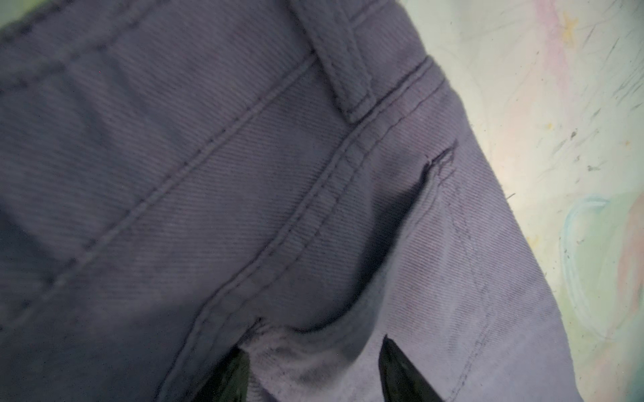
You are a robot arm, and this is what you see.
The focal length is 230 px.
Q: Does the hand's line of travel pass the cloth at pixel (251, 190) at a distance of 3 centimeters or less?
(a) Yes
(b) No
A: b
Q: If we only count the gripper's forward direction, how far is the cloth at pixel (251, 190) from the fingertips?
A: 1.0 centimeters
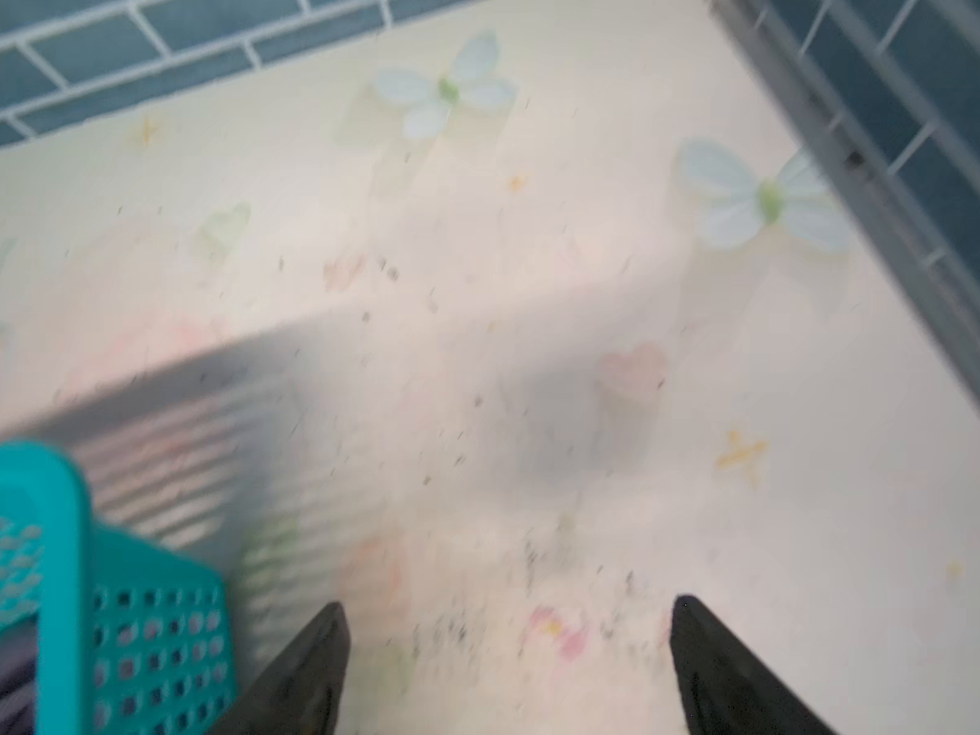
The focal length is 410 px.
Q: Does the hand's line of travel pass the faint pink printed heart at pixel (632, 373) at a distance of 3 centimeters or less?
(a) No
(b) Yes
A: a
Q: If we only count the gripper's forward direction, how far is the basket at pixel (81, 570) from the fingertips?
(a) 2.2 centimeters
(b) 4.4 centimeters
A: a
